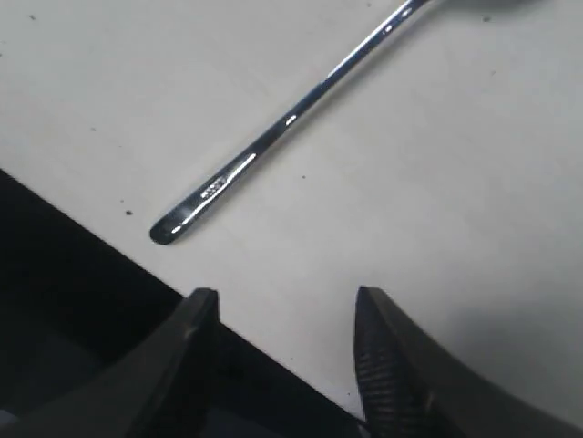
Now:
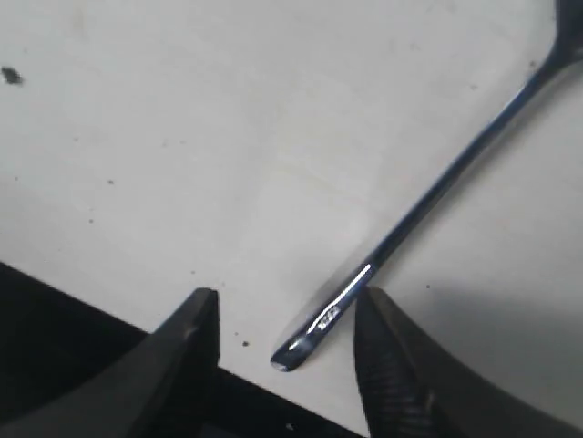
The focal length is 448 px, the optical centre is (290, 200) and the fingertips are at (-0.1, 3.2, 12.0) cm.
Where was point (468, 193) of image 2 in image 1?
[349, 97]
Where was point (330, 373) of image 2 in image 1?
[204, 253]
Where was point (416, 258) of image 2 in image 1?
[298, 150]
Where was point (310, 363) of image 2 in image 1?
[186, 239]
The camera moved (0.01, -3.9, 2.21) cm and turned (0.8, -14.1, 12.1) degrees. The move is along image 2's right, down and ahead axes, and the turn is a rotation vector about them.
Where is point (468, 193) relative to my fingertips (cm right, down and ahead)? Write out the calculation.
Same point in image 1: (349, 97)
Lens distortion: small
Corrected for the turn = (349, 97) rotated by (-0.8, 14.1, -12.1) degrees = (442, 75)
Shift in y = 75 − 193 = -118 px
Pixels from centre = 75 − 200 = -125 px
Depth = (focal length × move down − pixels from centre × move ahead) ÷ shift = (448 × (-3.9) − (-125) × 2.21) ÷ (-118) = (-1747.2 − (-276.25)) ÷ (-118) = -1470.95 ÷ (-118) = 12.5 cm
Right of the camera = (x − centre x) × depth ÷ focal length = (468 − 290) × 12.5 ÷ 448 = 5.0 cm
Down from the camera = (y − centre y) × depth ÷ focal length = (193 − 200) × 12.5 ÷ 448 = -0.2 cm
From the fingertips = (right, down, depth) − fingertips = (5.0, -0.2, 12.5) − (-0.1, 3.2, 12.0) = (5.1, -3.4, 0.5) cm
Between the fingers? no
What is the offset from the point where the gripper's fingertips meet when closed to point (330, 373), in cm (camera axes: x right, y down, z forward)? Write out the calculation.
Same point in image 1: (204, 253)
Lens distortion: small
Corrected for the turn = (204, 253) rotated by (-0.8, 14.1, -12.1) degrees = (328, 264)
Shift in y = 264 − 373 = -109 px
Pixels from centre = 264 − 200 = 64 px
Depth = (focal length × move down − pixels from centre × move ahead) ÷ shift = (448 × (-3.9) − 64 × 2.21) ÷ (-109) = (-1747.2 − 141.44) ÷ (-109) = -1888.64 ÷ (-109) = 17.3 cm
Right of the camera = (x − centre x) × depth ÷ focal length = (330 − 290) × 17.3 ÷ 448 = 1.5 cm
Down from the camera = (y − centre y) × depth ÷ focal length = (373 − 200) × 17.3 ÷ 448 = 6.7 cm
From the fingertips = (right, down, depth) − fingertips = (1.5, 6.7, 17.3) − (-0.1, 3.2, 12.0) = (1.6, 3.5, 5.3) cm
Between the fingers? no
